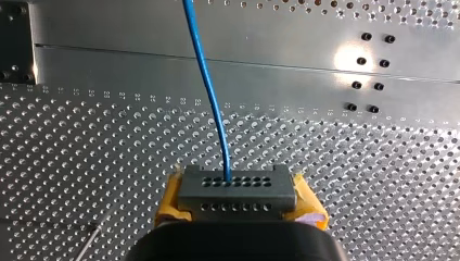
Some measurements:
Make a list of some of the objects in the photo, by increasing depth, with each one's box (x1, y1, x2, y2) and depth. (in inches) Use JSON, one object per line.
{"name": "black screw", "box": [11, 5, 27, 16], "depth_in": 15.6}
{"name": "black screw", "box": [361, 33, 372, 41], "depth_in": 16.1}
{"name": "black metal plate", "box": [0, 1, 36, 84], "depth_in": 16.3}
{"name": "black screw", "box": [0, 71, 10, 80], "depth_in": 16.3}
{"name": "black screw", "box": [380, 60, 389, 67], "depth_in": 16.6}
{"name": "thin metal rod", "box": [75, 225, 102, 261], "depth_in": 19.0}

